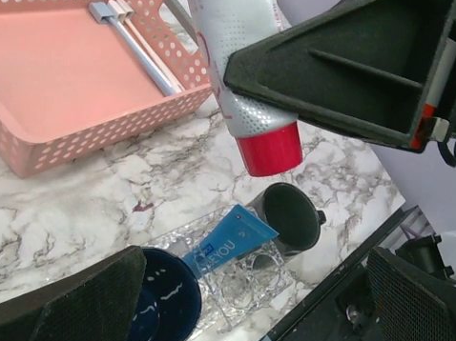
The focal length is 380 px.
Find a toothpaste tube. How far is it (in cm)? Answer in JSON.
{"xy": [234, 7], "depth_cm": 13.8}
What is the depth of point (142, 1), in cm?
52.2
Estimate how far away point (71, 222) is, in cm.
37.8
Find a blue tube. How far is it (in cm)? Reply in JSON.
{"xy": [240, 231], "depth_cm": 33.1}
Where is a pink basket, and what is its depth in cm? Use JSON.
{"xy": [64, 90], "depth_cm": 43.3}
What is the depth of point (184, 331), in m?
0.314
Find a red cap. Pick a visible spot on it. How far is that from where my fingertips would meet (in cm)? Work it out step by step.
Where the fingertips would meet: at (255, 254), depth ≈ 14.9 cm
Red cap: at (274, 152), depth ≈ 15.8 cm
Ahead = object depth − fingertip depth = 15.8 − 14.9 = 0.9 cm
Right of the fingertips ≈ 0.8 cm
Down from the fingertips ≈ -4.2 cm
Total distance = √(ahead² + right² + down²) = √(0.9² + 0.8² + (-4.2)²) = 4.4 cm
